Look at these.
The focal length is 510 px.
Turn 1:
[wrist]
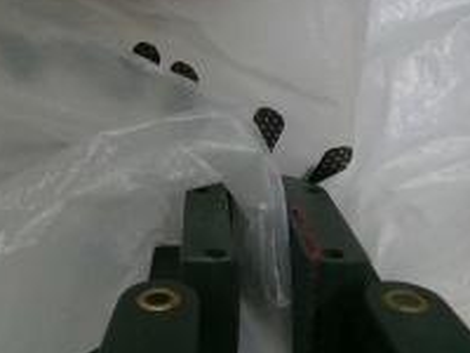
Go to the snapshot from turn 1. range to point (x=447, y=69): 176 mm
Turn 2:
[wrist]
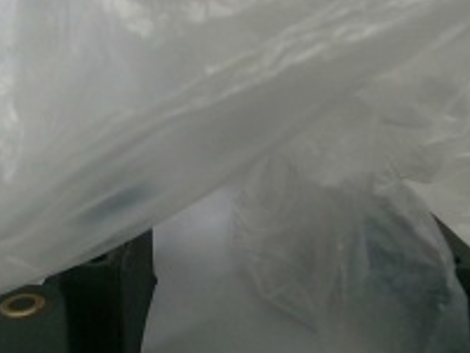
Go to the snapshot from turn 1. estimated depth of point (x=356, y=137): 168 mm
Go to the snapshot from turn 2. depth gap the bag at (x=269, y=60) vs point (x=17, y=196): 21 mm
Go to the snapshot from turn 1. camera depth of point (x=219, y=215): 102 mm
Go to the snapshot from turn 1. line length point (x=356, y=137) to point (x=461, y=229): 48 mm
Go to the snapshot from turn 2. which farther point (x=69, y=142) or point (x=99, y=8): point (x=99, y=8)
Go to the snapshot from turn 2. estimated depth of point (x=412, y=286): 79 mm
